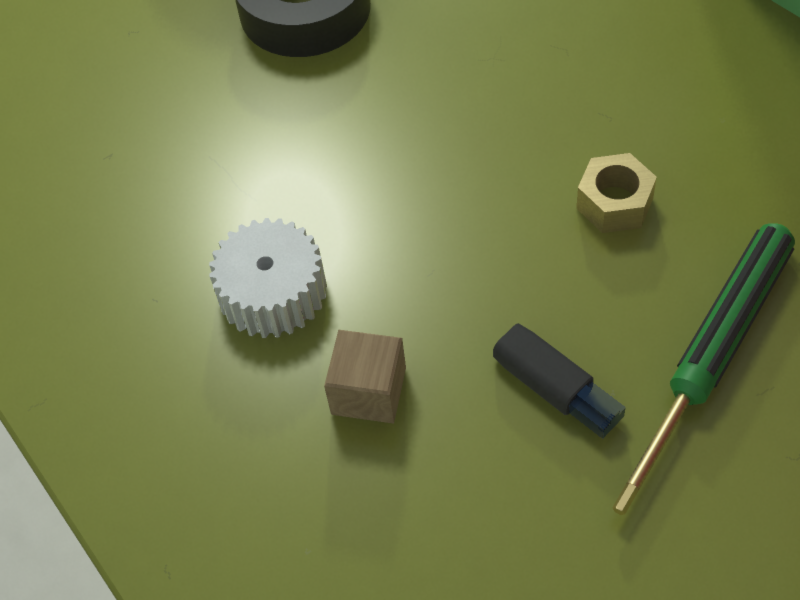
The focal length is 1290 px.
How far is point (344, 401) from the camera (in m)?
0.44
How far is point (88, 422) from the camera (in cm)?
45.6
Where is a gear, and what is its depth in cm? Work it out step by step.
Pixel: (268, 277)
Edges: (253, 220), (282, 330)
Size in pixels = sqrt((282 - 253)^2 + (330 - 220)^2) = 114 px
Actual size: about 4.3 cm
Depth = focal length * actual size / size in pixels = 1290 * 4.3 / 114 = 48.7 cm
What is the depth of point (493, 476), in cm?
43.4
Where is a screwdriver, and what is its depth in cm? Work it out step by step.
Pixel: (717, 339)
Edges: (681, 358), (719, 380)
Size in pixels = sqrt((719 - 681)^2 + (380 - 358)^2) = 44 px
Actual size: about 1.5 cm
Depth = focal length * actual size / size in pixels = 1290 * 1.5 / 44 = 44.0 cm
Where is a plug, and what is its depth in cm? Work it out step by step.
Pixel: (557, 379)
Edges: (502, 336), (615, 424)
Size in pixels = sqrt((615 - 502)^2 + (424 - 336)^2) = 143 px
Actual size: about 5.0 cm
Depth = focal length * actual size / size in pixels = 1290 * 5.0 / 143 = 45.1 cm
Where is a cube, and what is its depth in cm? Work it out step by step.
Pixel: (365, 376)
Edges: (359, 418), (371, 334)
Size in pixels = sqrt((371 - 359)^2 + (418 - 334)^2) = 85 px
Actual size: about 3.0 cm
Depth = focal length * actual size / size in pixels = 1290 * 3.0 / 85 = 45.5 cm
